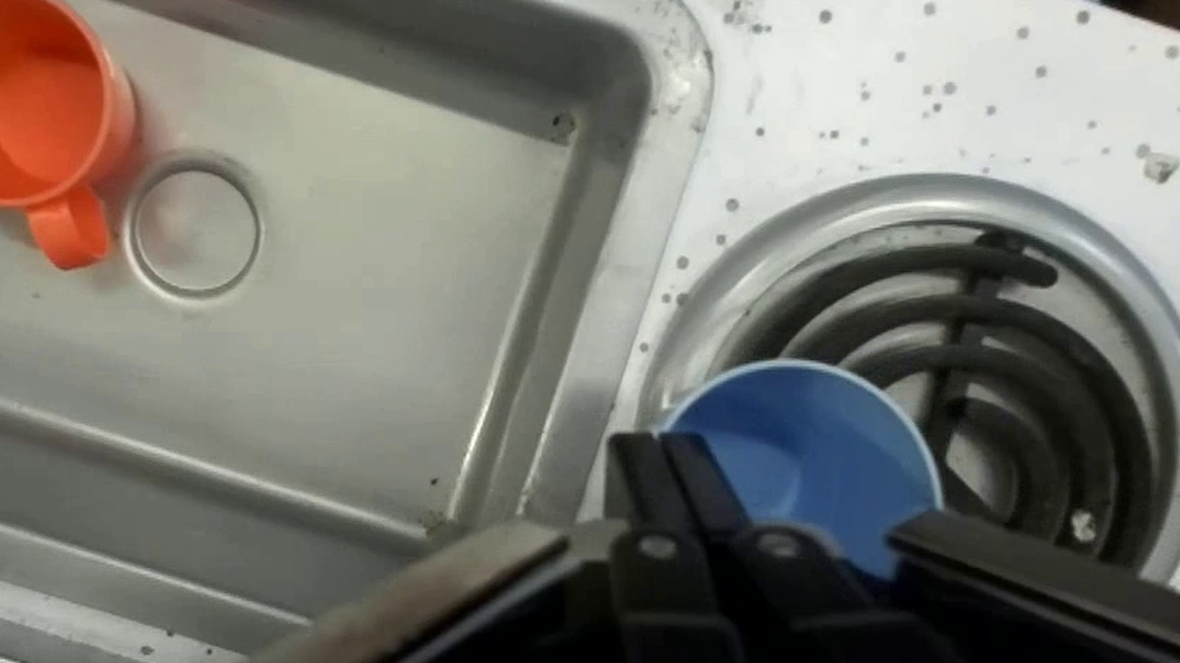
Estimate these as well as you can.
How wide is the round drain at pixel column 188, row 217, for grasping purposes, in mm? Approximately 42 mm.
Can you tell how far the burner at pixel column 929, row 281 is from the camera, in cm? The depth is 24.6 cm.
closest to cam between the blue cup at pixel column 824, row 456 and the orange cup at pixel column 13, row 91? The blue cup, I think.
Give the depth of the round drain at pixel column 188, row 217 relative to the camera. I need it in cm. It's 31.9 cm away.
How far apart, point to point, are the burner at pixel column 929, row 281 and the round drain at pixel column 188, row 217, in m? ~0.214 m
